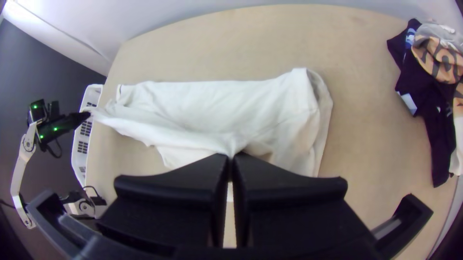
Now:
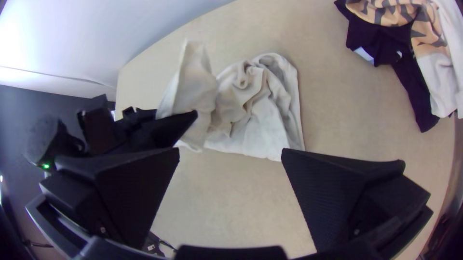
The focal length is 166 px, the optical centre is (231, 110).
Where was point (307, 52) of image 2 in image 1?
[354, 83]
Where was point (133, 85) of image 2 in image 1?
[132, 63]
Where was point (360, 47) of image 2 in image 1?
[408, 94]
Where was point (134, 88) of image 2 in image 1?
[132, 66]
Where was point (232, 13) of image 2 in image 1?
[274, 16]
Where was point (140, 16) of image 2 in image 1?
out of view
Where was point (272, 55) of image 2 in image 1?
[315, 75]
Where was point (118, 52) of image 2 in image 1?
[128, 23]
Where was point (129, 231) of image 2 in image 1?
on the gripper
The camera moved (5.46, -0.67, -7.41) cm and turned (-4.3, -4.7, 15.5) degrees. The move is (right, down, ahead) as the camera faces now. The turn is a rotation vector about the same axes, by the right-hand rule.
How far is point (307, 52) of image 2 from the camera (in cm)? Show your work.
Same point in image 1: (354, 83)
Lens distortion: too large to triangulate
Estimated depth ≈ 26.2 cm
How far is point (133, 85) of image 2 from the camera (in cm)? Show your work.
Same point in image 1: (132, 63)
Lens distortion: too large to triangulate
Estimated depth ≈ 59.2 cm
